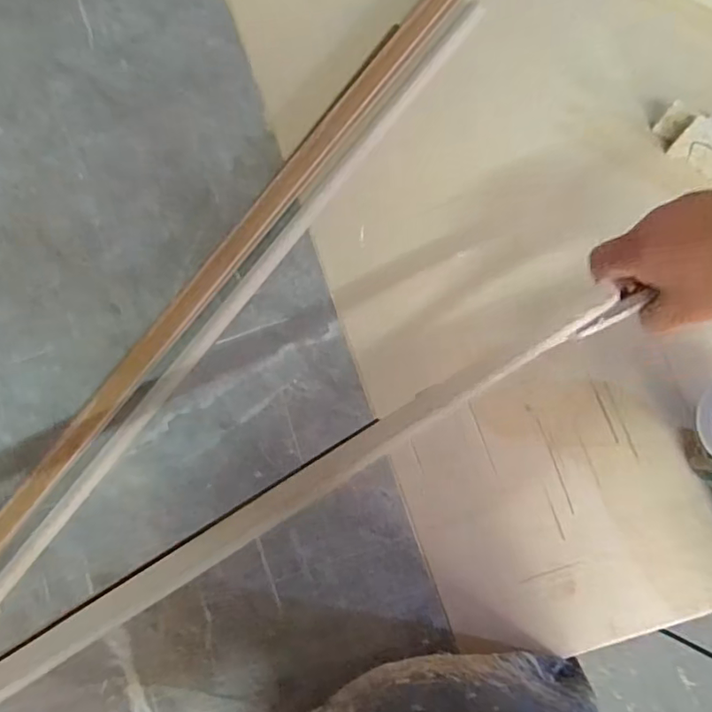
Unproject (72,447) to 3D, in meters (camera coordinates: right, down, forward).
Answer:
(-0.345, 0.114, 0.617)

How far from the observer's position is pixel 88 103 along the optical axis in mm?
734

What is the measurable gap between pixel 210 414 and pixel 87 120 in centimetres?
43.9

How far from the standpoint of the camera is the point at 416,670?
0.40 meters

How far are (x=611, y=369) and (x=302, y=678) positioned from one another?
497 millimetres

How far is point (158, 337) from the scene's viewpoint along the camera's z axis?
63.5 cm

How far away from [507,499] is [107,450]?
478mm

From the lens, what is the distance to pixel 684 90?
75.9 centimetres

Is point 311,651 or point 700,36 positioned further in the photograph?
point 700,36

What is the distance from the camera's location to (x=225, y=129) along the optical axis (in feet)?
2.37

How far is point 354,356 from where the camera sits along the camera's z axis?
0.65m

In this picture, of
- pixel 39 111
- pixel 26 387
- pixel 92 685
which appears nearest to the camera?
pixel 92 685

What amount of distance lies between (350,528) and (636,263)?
15.47 inches

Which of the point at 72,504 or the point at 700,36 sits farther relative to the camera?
the point at 700,36

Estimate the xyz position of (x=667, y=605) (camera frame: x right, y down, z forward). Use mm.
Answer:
(337, 278, 599)

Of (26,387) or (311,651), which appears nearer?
(311,651)

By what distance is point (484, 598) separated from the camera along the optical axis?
1.952 ft

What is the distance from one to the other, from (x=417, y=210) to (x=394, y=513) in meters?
0.37

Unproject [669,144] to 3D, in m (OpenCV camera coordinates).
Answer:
(0.367, -0.245, 0.704)

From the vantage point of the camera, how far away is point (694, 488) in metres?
0.62

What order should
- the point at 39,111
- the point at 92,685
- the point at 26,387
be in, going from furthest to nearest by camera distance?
1. the point at 39,111
2. the point at 26,387
3. the point at 92,685

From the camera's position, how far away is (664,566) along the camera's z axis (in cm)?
60.9

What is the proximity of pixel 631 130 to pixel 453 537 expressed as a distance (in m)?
0.55
